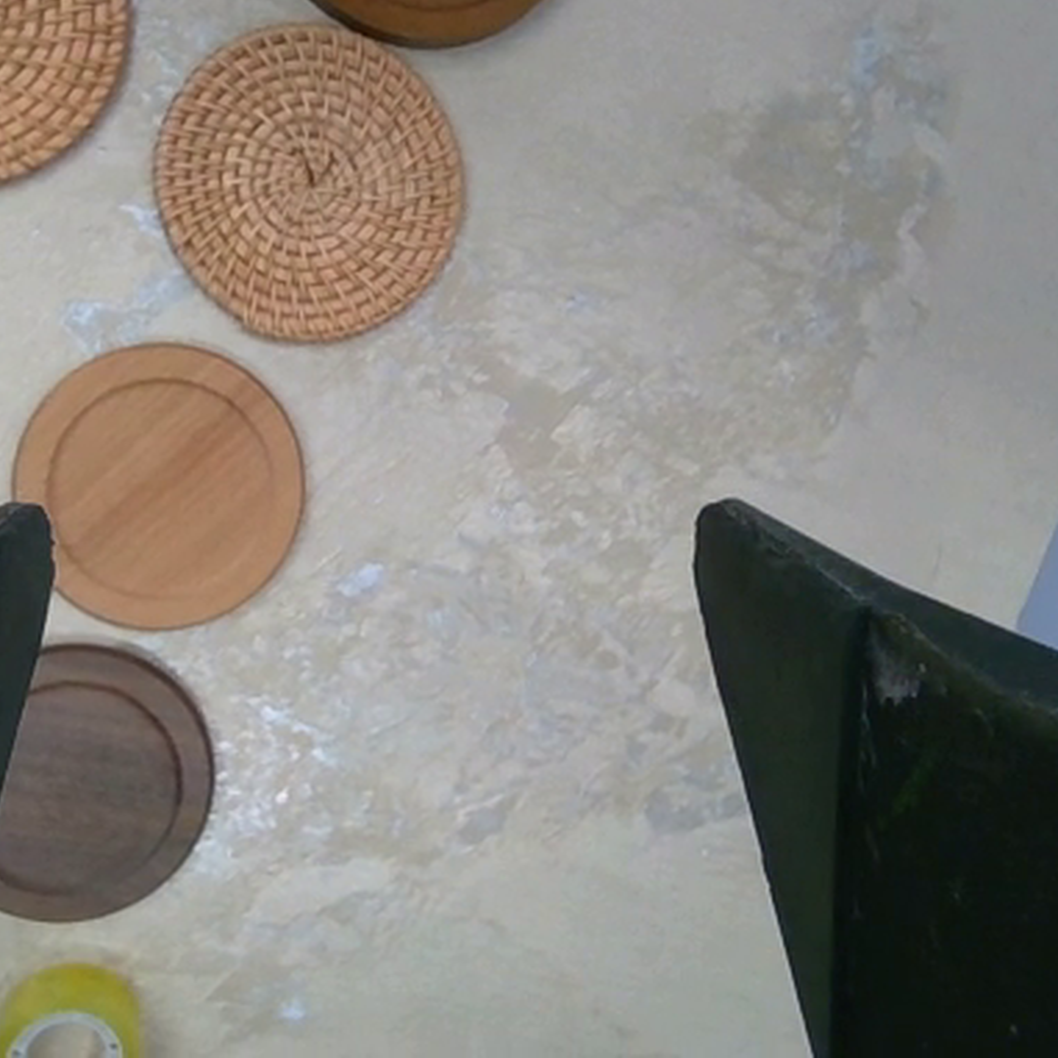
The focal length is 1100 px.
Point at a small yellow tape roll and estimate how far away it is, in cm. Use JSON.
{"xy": [87, 1003], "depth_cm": 33.9}
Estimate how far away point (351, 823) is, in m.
0.37
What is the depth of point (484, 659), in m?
0.37
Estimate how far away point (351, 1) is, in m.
0.34
